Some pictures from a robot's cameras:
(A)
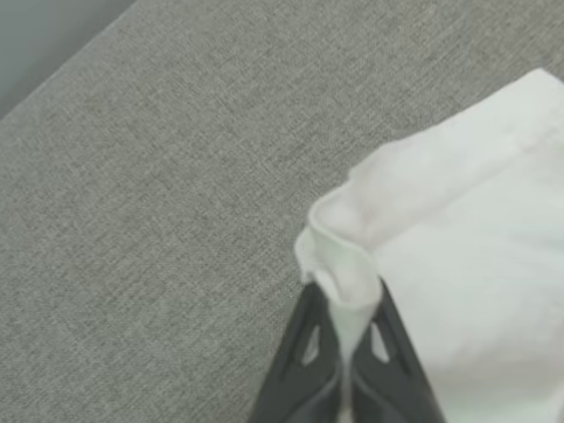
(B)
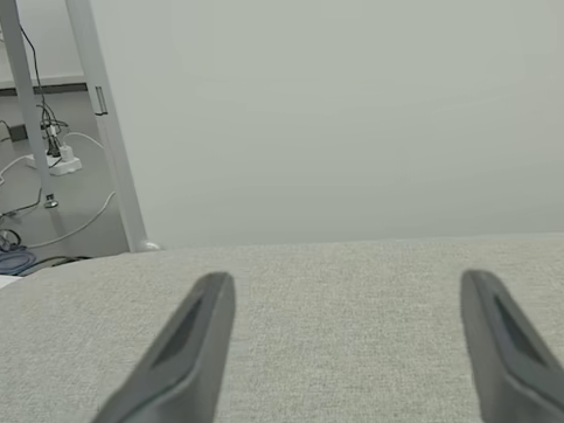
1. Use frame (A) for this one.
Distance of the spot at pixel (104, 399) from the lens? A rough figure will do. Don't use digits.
seventeen centimetres
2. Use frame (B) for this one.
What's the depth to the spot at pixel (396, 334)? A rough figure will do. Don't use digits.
thirty-five centimetres
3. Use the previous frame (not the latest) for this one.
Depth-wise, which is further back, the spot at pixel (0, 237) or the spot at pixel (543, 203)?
the spot at pixel (0, 237)
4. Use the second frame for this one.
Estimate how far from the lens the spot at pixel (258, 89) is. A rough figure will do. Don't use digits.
sixty-nine centimetres
